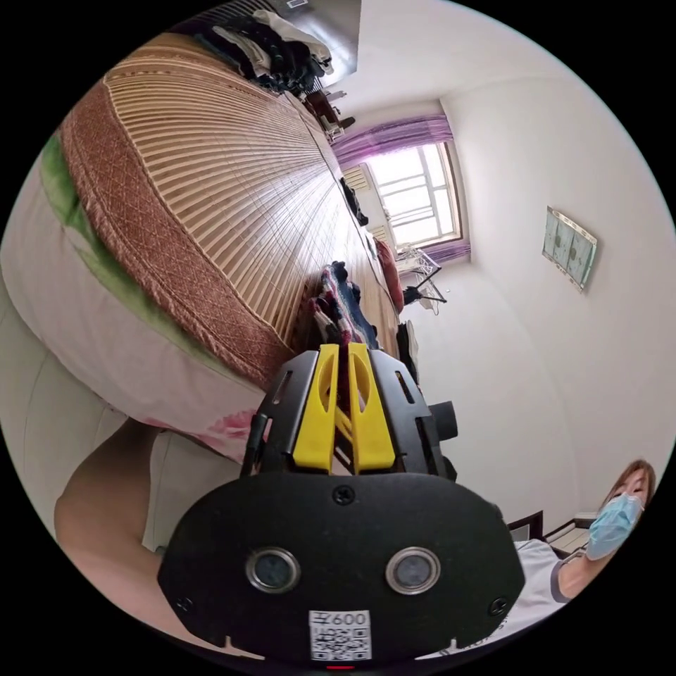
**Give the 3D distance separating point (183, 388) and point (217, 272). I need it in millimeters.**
131 millimeters

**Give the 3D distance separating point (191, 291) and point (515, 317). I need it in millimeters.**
5487 millimeters

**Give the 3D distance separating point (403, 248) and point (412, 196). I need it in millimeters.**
1529 millimeters

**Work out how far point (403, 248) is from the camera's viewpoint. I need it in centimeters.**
512.3 centimeters

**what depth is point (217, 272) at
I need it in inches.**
7.5 inches

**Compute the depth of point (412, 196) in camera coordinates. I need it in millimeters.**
4303 millimeters

